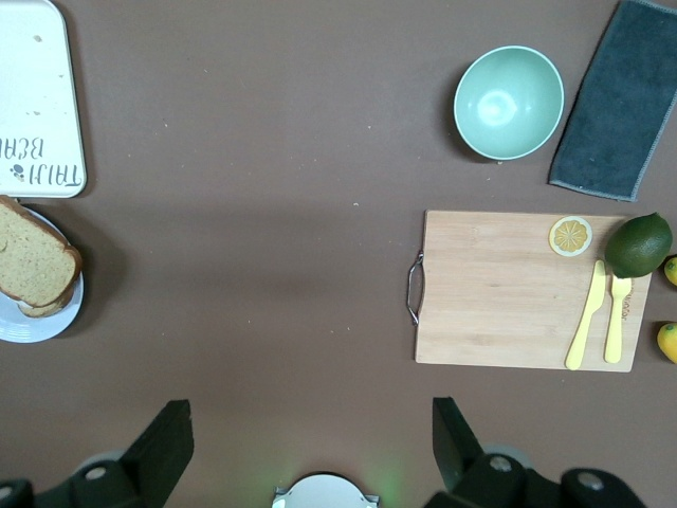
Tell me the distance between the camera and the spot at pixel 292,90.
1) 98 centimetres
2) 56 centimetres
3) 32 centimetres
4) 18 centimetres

2

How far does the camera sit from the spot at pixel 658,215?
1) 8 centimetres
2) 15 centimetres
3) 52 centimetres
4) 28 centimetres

3

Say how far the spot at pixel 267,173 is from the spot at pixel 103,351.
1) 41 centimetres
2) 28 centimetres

1

